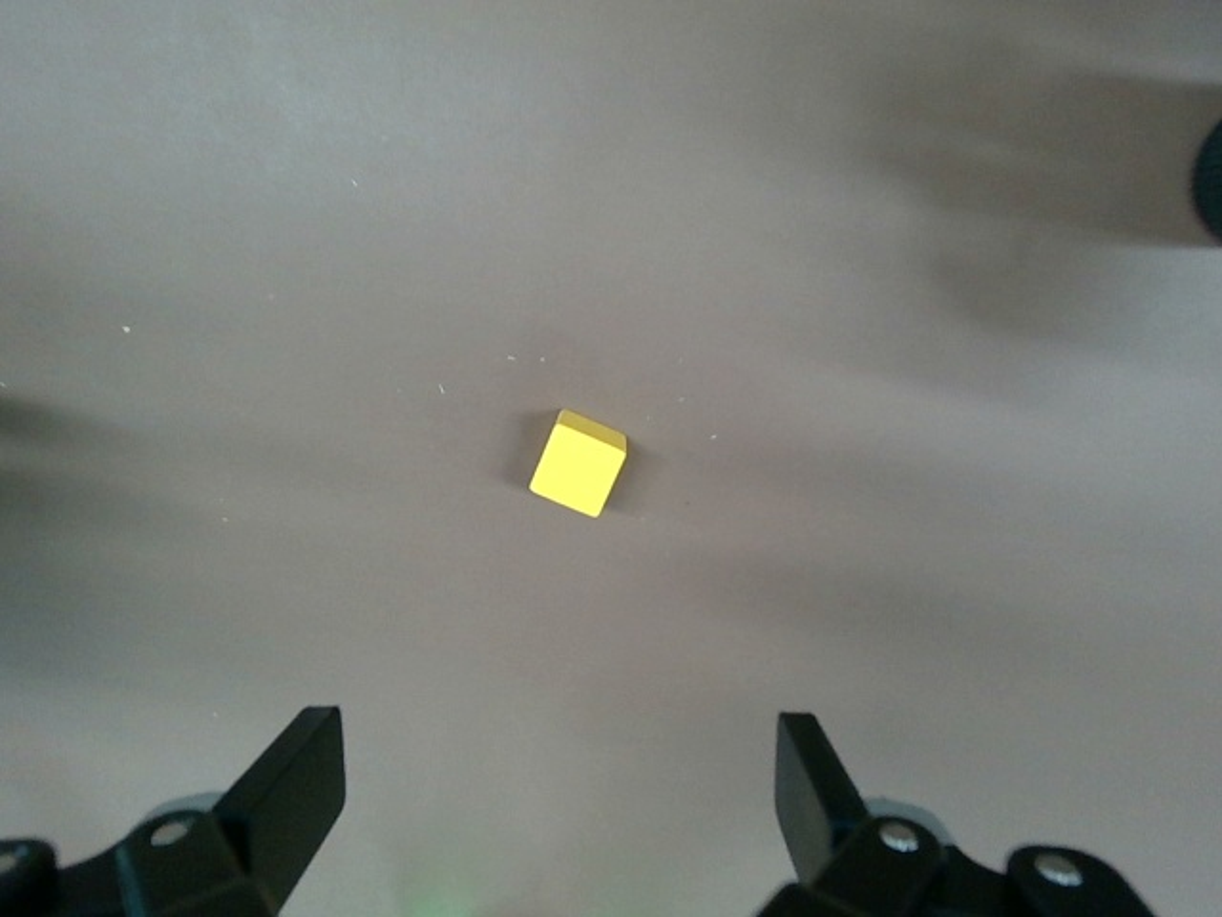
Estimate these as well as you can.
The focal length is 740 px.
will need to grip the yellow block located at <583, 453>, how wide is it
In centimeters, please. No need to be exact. 5
